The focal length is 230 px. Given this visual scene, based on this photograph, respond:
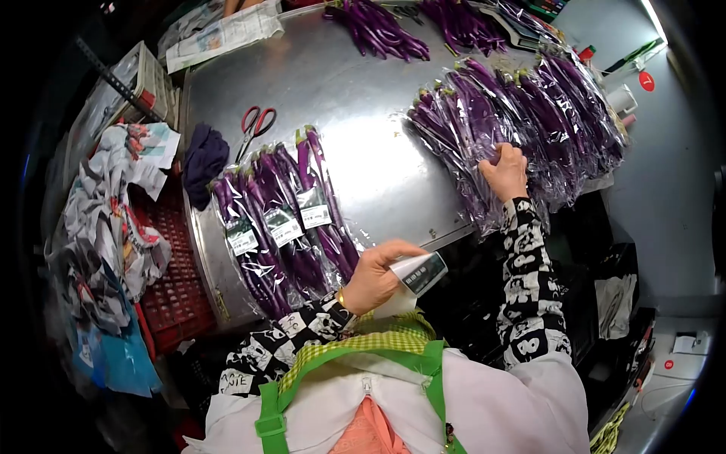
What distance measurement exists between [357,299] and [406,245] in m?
0.10

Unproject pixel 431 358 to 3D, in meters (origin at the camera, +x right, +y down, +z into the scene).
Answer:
(0.050, 0.120, 0.183)

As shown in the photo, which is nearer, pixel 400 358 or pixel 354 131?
pixel 400 358

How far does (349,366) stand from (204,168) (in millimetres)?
576

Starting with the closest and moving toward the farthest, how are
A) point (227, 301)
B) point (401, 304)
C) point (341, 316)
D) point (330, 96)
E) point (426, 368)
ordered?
point (426, 368) < point (341, 316) < point (401, 304) < point (227, 301) < point (330, 96)

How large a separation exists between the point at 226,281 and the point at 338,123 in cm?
50.7

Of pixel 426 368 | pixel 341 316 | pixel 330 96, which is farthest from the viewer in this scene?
pixel 330 96

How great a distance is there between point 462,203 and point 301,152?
1.394ft

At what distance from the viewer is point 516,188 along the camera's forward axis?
0.35m

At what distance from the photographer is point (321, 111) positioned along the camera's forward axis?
57.3cm

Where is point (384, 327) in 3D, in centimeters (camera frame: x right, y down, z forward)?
(1.4, 18.1, 39.3)

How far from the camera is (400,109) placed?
597 mm

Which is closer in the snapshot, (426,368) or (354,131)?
(426,368)

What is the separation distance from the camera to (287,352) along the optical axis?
0.899ft

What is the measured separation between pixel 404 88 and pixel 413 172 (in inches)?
11.33

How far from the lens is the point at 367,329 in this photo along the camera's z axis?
39.1 centimetres

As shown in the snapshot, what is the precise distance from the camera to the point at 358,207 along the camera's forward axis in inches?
21.55

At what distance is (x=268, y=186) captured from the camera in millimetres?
480

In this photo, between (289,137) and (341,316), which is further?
(289,137)

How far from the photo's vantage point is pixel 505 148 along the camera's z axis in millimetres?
376

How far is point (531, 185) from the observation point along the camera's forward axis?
0.55 m

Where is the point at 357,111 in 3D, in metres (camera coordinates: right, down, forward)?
(-0.051, -0.317, 0.583)

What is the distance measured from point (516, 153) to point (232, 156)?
674 mm
